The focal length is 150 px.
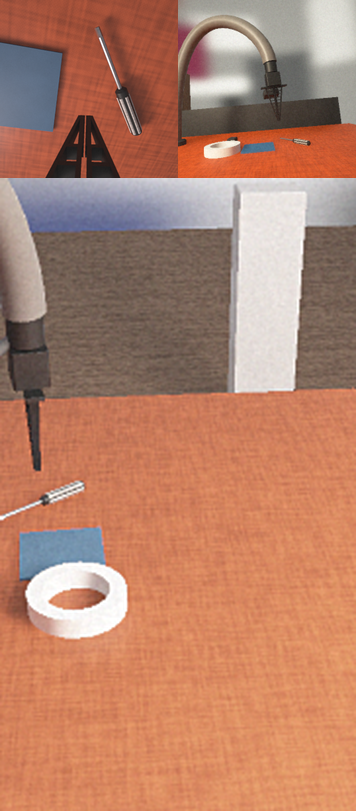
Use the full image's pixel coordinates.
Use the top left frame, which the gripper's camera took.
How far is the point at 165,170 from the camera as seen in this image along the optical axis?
0.248 metres

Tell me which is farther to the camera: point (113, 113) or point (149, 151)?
point (149, 151)

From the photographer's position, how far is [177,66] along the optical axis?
0.178 metres

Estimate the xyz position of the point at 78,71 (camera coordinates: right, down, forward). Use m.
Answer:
(-0.011, -0.019, 0.173)

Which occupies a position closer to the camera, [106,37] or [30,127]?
[106,37]

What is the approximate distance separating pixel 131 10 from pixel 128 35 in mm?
23

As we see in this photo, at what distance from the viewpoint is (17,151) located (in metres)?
0.214

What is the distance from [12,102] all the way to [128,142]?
0.534ft

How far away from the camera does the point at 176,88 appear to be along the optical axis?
0.190 meters

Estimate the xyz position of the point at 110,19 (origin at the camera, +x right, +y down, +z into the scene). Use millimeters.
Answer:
(21, -70, 154)

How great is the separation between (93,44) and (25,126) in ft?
0.428

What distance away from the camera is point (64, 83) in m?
0.178

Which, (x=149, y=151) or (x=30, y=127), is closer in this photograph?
(x=30, y=127)

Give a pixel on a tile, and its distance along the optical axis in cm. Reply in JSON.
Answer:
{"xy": [12, 85], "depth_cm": 17.1}

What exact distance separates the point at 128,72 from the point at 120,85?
0.062ft

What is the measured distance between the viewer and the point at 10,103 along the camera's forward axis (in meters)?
0.179

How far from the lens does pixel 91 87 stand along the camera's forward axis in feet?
0.598

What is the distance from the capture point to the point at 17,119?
0.619 feet

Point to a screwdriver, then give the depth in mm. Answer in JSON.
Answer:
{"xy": [121, 92], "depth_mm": 171}
